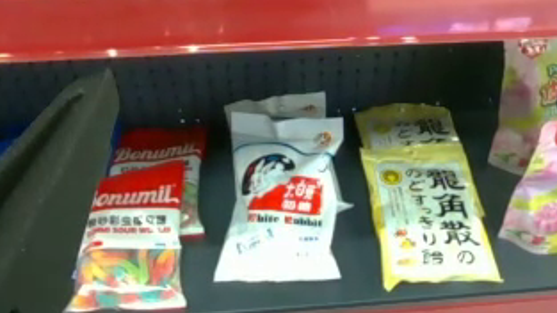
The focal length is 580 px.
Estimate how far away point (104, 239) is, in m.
0.667
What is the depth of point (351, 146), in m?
0.800
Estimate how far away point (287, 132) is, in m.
0.764
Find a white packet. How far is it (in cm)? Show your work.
Pixel: (282, 228)
Edges: (279, 279), (287, 119)
Apparent size = √((287 − 279)² + (279 − 119)²) = 160 px
Physical size ≈ 20.7 cm
Distance from the camera = focal length × physical size ÷ apparent size = 580 × 20.7 ÷ 160 = 75.0 cm
